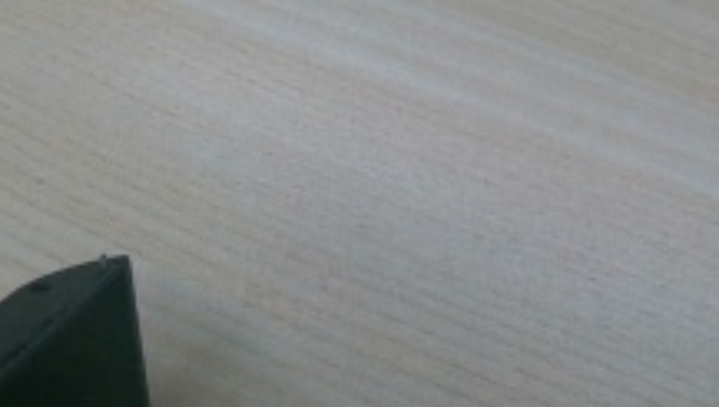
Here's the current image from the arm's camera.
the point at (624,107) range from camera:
11.7 cm
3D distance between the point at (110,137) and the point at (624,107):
8.5 cm
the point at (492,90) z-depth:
12.1 cm
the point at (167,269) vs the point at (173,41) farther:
The point at (173,41)
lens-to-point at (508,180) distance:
11.2 cm
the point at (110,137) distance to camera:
12.2 cm
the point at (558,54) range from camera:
12.4 cm
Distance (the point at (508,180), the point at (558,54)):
2.7 cm
